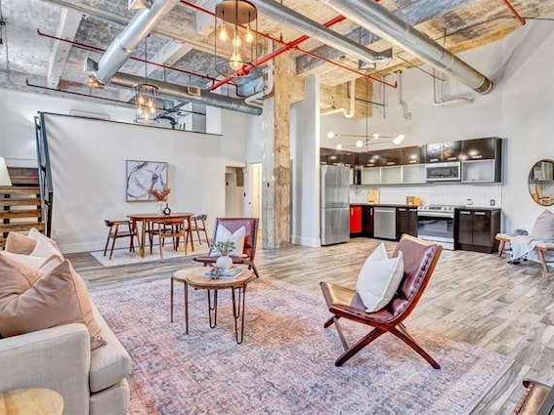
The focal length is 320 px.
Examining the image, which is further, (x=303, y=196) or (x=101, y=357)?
(x=303, y=196)

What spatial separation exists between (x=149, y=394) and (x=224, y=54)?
609 centimetres

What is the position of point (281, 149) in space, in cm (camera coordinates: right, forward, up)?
(11, 700, 125)

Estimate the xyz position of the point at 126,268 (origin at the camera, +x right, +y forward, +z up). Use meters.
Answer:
(-2.41, 5.20, -0.97)

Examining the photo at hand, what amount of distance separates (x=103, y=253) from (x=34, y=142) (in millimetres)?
3983

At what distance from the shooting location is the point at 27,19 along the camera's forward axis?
5.38 m

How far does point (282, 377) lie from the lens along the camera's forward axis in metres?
2.17

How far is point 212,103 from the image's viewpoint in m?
7.81

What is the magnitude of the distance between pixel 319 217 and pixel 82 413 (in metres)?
6.11

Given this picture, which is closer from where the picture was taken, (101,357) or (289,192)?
(101,357)

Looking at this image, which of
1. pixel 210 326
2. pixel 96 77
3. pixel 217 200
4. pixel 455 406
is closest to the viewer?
pixel 455 406

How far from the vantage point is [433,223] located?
707 centimetres

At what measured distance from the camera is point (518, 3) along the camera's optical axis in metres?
4.57

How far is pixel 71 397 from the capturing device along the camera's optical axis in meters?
1.40

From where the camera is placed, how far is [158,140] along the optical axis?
7864mm

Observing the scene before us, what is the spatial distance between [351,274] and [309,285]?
0.90 m

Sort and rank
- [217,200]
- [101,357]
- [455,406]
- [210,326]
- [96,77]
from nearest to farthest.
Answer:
[101,357]
[455,406]
[210,326]
[96,77]
[217,200]

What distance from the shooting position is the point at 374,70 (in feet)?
20.2

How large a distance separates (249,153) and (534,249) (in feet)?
22.7

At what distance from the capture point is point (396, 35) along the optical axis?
13.3 feet

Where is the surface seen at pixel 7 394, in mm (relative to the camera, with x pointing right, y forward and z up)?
(-983, 1189, -681)

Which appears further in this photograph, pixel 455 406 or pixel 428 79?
pixel 428 79

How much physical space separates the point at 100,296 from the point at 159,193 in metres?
4.26
